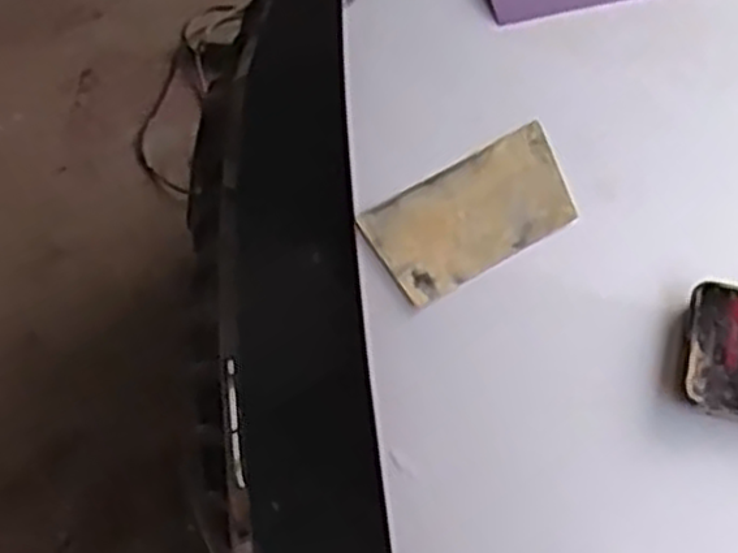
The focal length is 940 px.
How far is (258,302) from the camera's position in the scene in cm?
78.6

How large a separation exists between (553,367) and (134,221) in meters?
1.485

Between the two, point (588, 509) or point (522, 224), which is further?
point (522, 224)

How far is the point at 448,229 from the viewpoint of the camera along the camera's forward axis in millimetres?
561

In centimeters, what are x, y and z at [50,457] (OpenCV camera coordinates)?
(-55.2, 31.4, 161.7)

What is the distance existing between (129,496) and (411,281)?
1179mm

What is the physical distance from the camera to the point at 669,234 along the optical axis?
0.542 m

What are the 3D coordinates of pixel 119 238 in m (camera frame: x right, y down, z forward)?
(-0.488, -0.072, 1.837)

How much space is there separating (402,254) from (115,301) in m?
1.275

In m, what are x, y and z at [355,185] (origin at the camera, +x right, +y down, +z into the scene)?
(-0.008, -0.056, 0.582)

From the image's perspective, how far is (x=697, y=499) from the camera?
480 mm

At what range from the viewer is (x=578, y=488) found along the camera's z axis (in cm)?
49.6

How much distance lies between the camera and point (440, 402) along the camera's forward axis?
0.513 metres

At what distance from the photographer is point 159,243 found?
182.8 centimetres

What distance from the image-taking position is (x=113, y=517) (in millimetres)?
1562

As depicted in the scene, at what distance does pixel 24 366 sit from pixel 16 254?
289 millimetres

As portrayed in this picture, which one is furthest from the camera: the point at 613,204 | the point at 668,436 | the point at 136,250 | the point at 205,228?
the point at 136,250

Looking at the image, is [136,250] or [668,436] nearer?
[668,436]

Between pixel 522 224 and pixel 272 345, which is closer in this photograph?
pixel 522 224

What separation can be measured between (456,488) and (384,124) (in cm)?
24.0

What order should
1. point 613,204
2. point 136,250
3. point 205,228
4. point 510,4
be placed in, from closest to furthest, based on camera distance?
point 613,204 < point 510,4 < point 205,228 < point 136,250

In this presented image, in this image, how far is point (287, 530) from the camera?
695 millimetres

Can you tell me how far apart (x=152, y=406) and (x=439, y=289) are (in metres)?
1.196
